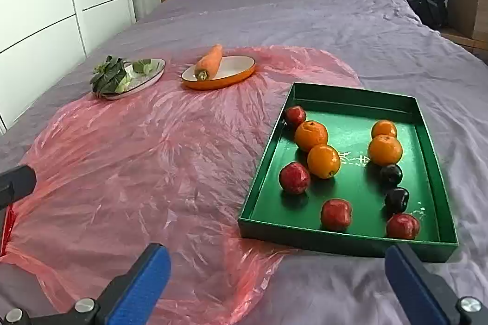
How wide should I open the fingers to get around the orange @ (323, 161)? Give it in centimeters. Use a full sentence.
To fit around the orange @ (323, 161), the fingers should spread 3.9 centimeters.
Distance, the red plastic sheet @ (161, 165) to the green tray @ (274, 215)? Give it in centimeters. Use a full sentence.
distance from the red plastic sheet @ (161, 165) to the green tray @ (274, 215) is roughly 18.7 centimeters
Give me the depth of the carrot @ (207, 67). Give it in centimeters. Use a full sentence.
The range from the camera to the carrot @ (207, 67) is 57.6 centimeters.
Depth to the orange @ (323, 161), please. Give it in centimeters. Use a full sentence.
The range from the camera to the orange @ (323, 161) is 33.0 centimeters.
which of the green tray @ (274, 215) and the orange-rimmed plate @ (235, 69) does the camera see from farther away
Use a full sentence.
In terms of distance to the camera, between the green tray @ (274, 215) and the orange-rimmed plate @ (235, 69) the larger belongs to the orange-rimmed plate.
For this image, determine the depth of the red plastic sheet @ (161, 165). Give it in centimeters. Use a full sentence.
The camera sees the red plastic sheet @ (161, 165) at a depth of 38.3 centimeters.
